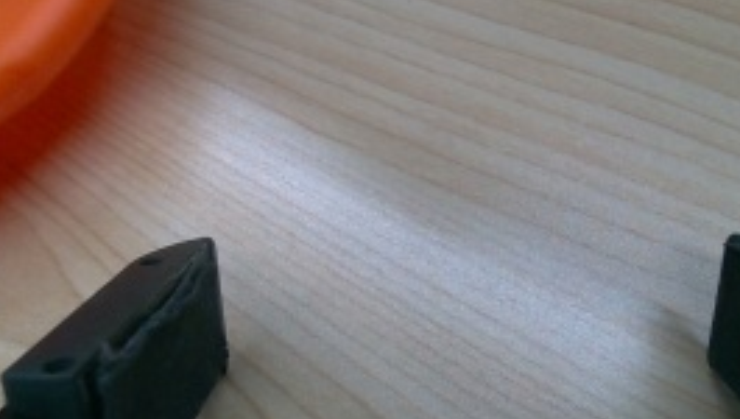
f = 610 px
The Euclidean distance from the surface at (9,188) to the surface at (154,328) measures 3 in.
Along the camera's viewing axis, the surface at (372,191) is 5 in out.
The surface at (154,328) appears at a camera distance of 3 in.
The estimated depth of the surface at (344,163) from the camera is 5 in.
